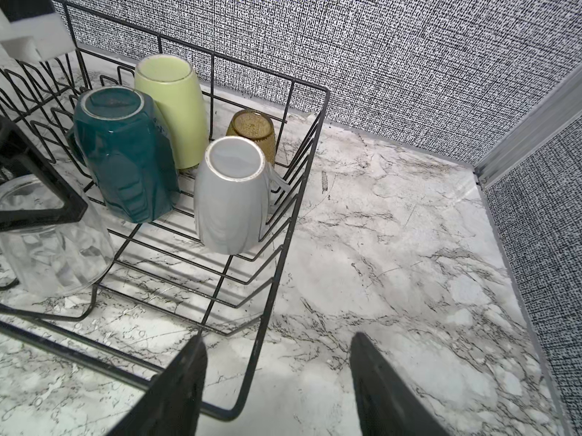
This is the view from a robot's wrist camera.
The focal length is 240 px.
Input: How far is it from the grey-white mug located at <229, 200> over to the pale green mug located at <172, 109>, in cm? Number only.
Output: 13.2
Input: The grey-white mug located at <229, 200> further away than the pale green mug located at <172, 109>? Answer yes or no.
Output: no
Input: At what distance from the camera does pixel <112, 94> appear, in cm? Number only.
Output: 20.0
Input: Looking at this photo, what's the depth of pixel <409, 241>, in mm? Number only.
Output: 371
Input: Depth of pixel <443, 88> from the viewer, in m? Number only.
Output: 0.453
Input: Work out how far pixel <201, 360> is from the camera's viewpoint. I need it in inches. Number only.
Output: 3.5
